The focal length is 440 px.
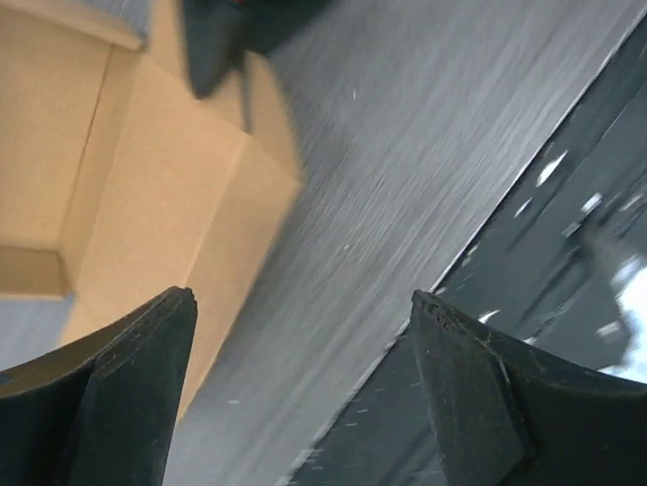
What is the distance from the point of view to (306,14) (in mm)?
158

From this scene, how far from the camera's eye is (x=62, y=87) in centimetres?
26.9

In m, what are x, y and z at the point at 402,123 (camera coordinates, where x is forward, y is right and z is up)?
(0.264, 0.047, 0.071)

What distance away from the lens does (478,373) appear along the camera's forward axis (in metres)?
0.09

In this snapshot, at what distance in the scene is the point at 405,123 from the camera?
0.864 ft

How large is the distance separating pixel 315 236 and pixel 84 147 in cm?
17.0

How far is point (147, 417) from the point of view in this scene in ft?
0.34

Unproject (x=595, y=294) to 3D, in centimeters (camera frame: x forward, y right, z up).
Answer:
(24.5, 14.9, -2.8)

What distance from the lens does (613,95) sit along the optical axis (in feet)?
0.78

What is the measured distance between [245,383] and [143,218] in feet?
0.43

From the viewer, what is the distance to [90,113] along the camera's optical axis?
0.939 feet

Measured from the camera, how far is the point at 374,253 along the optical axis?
27.5cm

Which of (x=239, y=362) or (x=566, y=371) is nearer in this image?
(x=566, y=371)

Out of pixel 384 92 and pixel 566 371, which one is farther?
pixel 384 92

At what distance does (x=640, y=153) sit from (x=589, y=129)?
0.03 meters

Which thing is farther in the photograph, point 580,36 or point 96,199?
point 96,199

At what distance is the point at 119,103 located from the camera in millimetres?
263

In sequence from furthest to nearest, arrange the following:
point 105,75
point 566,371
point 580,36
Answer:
1. point 105,75
2. point 580,36
3. point 566,371

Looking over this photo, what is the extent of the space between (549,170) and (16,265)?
343 mm

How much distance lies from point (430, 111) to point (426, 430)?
194mm

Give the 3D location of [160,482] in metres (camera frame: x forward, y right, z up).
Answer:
(0.113, -0.042, -0.062)

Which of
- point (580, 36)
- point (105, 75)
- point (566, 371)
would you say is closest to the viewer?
point (566, 371)

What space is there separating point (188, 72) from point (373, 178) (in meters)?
0.12
